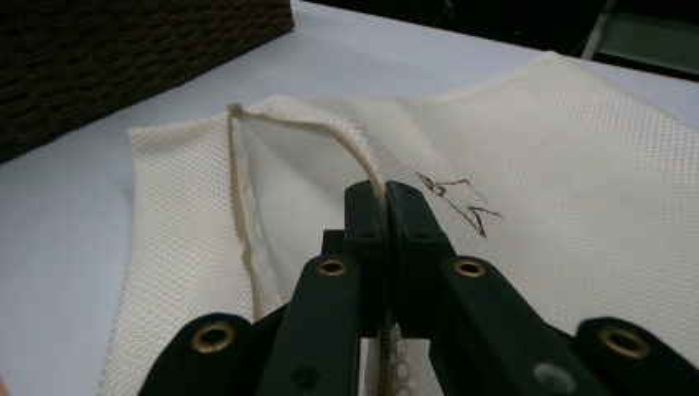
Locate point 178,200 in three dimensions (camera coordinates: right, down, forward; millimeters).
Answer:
(-106, 2, 224)

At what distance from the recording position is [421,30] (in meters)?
0.453

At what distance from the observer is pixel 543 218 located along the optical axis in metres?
0.217

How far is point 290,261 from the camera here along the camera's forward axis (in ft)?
0.643

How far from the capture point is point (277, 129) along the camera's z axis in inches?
9.53

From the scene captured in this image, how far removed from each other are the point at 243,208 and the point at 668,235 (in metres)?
0.249

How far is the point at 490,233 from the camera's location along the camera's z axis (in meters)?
0.209

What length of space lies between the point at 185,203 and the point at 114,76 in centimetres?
17.8

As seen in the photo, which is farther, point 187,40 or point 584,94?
point 187,40

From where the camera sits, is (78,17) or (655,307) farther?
(78,17)

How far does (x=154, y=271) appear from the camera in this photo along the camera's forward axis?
19.6 cm

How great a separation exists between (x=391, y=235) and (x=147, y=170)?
0.205 meters

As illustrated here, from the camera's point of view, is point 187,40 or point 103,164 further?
point 187,40

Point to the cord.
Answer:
[347,137]

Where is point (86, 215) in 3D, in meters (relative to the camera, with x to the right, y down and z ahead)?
(-0.174, 0.012, 0.236)

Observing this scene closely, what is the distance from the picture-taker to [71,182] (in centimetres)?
26.1

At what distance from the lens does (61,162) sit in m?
0.278

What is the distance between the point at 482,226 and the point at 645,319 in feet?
0.284
